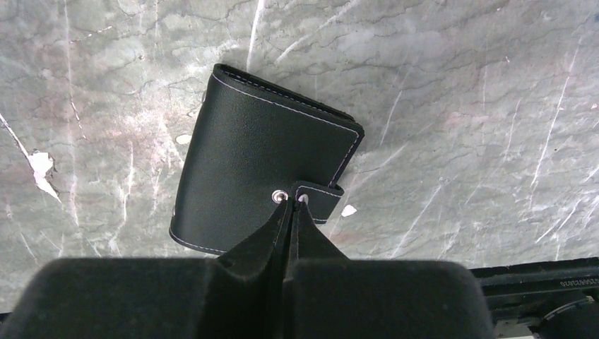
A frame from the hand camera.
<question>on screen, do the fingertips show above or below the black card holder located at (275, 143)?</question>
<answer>below</answer>
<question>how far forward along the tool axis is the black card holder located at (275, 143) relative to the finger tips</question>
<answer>0.9 inches</answer>
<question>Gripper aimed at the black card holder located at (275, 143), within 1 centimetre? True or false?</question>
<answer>false</answer>
